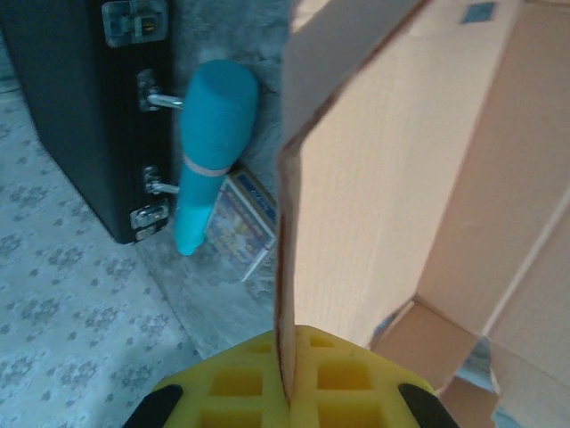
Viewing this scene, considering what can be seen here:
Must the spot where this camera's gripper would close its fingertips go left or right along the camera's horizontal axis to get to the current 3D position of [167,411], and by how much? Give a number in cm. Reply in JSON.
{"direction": "left", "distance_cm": 2.1}

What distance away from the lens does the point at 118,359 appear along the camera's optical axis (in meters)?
0.573

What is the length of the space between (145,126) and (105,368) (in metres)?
0.463

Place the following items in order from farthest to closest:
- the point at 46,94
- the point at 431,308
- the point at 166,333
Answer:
the point at 166,333, the point at 46,94, the point at 431,308

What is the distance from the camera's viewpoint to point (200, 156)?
0.222 meters

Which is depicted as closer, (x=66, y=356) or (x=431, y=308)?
(x=431, y=308)

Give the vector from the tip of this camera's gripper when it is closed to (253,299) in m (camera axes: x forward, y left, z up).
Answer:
(0.259, 0.034, -0.050)

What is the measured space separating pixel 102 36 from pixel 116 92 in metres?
0.039

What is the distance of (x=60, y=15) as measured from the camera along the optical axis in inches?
8.38

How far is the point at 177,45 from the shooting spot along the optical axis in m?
0.253

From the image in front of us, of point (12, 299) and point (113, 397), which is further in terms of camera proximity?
point (113, 397)

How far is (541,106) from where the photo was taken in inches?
4.66

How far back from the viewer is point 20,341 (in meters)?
0.511

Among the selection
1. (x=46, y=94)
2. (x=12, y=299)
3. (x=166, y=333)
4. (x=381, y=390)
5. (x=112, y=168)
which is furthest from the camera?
(x=166, y=333)

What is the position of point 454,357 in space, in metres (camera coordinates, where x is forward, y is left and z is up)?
(0.171, -0.083, -0.071)

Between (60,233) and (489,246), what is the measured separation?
24.67 inches

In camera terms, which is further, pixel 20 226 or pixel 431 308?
pixel 20 226

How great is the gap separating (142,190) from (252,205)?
0.142 metres

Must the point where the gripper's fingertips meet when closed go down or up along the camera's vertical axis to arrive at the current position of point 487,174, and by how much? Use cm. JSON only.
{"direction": "up", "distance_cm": 5.1}

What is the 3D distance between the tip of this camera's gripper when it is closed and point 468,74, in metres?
0.107

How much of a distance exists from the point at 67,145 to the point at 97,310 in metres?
0.341

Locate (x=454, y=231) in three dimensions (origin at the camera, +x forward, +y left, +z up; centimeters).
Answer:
(15.8, -7.7, -0.8)

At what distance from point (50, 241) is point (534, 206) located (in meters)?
0.646

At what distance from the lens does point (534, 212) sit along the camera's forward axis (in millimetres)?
132

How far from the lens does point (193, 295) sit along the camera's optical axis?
482 mm

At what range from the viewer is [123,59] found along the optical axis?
229 mm

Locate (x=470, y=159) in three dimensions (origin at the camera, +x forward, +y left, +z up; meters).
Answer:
(0.140, -0.075, 0.022)
